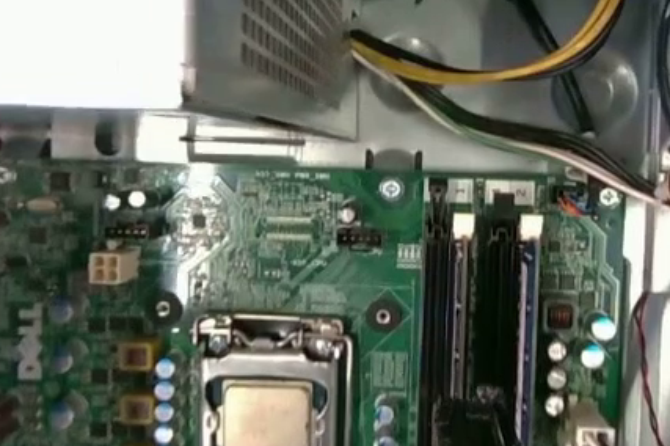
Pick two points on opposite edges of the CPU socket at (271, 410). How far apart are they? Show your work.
Actual span: about 5.0 cm
Edges: (201, 410), (350, 410)
Apparent span = 350 - 201 = 149 px
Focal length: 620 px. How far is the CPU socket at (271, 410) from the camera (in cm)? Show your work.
Depth = focal length * actual span / apparent span = 620 * 5.0 / 149 = 20.8 cm
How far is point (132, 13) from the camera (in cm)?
6.7
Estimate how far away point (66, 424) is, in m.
0.209
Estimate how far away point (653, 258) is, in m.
0.215
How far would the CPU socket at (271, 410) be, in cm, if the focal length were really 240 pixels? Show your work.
Depth = focal length * actual span / apparent span = 240 * 5.0 / 149 = 8.1 cm
